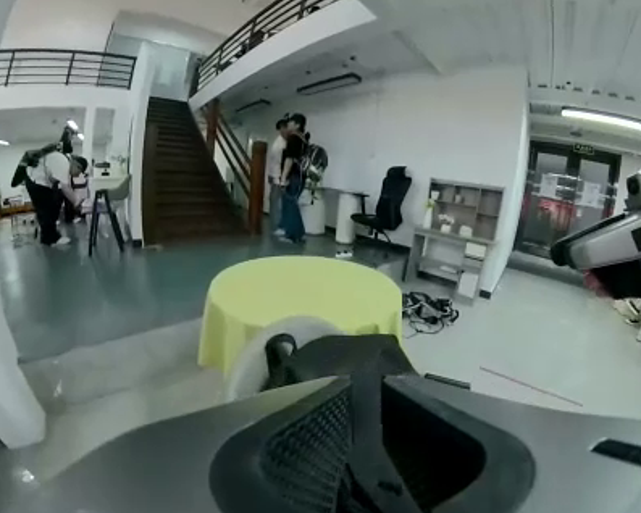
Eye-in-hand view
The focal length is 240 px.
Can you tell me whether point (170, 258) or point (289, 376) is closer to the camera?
Point (289, 376).
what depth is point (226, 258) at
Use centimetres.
About 244 centimetres.
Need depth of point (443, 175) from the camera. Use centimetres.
About 261 centimetres.
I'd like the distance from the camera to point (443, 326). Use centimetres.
About 186 centimetres.
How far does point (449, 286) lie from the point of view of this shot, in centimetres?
About 270 centimetres.
